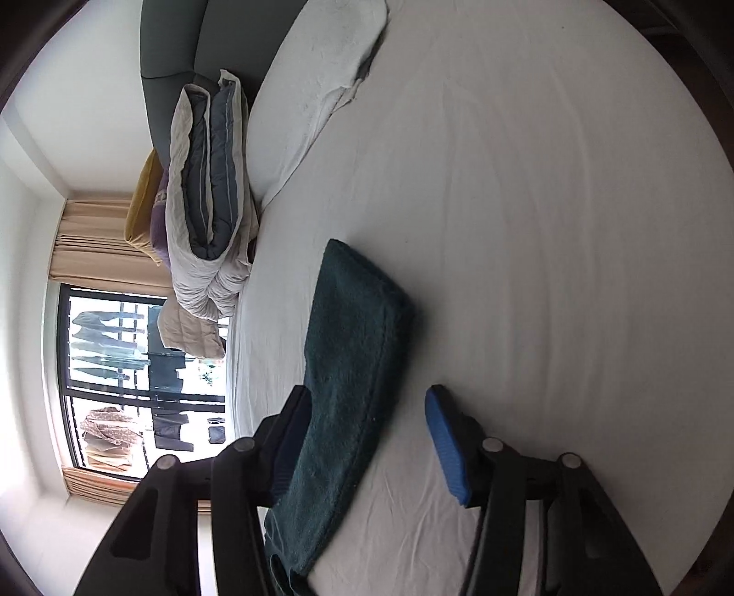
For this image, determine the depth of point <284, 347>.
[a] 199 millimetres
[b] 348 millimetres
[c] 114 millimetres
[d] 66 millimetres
[b] 348 millimetres
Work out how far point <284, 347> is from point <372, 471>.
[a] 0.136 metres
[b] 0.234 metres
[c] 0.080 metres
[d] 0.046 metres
[b] 0.234 metres
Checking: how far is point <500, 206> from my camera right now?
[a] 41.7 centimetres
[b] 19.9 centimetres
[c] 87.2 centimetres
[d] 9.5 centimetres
[d] 9.5 centimetres
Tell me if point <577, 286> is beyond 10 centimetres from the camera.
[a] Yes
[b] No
[b] No
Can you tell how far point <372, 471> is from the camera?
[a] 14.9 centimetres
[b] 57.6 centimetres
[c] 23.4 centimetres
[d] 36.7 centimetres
[a] 14.9 centimetres
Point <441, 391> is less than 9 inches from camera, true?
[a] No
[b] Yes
[b] Yes
